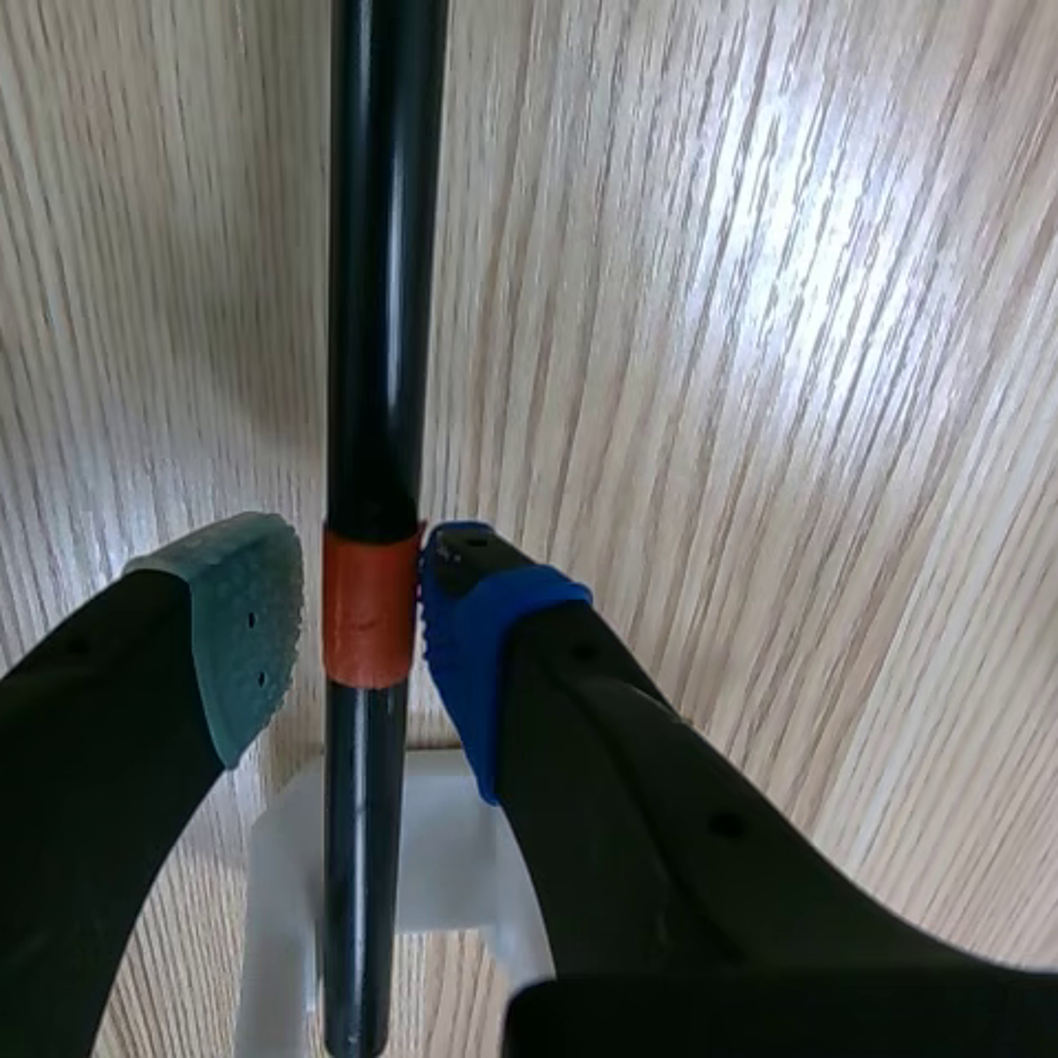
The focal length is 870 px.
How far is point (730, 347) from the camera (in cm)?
12.5
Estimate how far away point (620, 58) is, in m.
0.104
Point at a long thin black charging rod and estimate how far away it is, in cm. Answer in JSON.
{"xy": [389, 42], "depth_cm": 8.1}
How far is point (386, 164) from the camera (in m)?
0.084
